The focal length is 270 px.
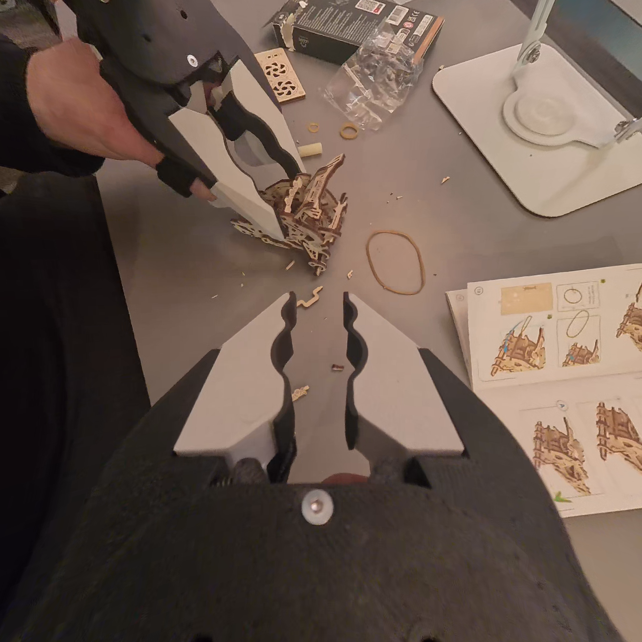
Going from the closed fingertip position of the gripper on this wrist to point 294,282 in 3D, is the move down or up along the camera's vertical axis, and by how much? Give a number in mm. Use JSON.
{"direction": "up", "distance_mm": 21}

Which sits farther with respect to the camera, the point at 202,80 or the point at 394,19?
the point at 394,19

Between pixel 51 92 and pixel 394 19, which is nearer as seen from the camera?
pixel 51 92

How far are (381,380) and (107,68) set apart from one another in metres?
0.207

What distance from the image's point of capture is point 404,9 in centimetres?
32.5

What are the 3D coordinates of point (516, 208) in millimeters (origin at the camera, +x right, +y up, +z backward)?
(196, 113, -271)

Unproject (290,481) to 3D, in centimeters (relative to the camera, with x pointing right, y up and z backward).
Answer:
(-2.3, -12.0, -20.2)

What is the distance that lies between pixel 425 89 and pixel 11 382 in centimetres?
49.4

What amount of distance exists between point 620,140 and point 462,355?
0.909ft

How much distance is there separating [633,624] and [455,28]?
60.5 cm

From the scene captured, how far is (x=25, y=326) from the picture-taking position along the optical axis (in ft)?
0.744

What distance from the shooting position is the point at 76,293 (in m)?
0.248

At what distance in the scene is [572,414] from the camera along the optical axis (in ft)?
0.669

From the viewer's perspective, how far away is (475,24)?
1.158 feet

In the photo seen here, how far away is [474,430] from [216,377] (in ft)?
0.238

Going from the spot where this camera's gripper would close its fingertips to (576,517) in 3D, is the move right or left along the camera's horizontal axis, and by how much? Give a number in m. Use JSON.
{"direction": "right", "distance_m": 0.183}

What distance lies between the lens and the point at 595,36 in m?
0.344

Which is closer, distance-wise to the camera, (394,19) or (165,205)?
(165,205)

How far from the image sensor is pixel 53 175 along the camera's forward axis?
29.9cm

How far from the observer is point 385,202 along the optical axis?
275 mm

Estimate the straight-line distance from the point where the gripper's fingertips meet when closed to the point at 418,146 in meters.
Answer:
0.251

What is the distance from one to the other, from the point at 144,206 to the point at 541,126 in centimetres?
42.5

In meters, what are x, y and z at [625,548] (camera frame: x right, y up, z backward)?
(0.211, -0.158, -0.187)

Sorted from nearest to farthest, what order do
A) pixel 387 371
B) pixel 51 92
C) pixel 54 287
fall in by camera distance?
pixel 387 371, pixel 51 92, pixel 54 287

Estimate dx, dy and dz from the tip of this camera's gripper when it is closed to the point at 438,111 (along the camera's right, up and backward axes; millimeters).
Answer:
(135, 227, -158)

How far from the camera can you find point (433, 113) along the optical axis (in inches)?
12.17

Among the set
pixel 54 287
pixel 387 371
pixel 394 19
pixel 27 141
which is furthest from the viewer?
pixel 394 19
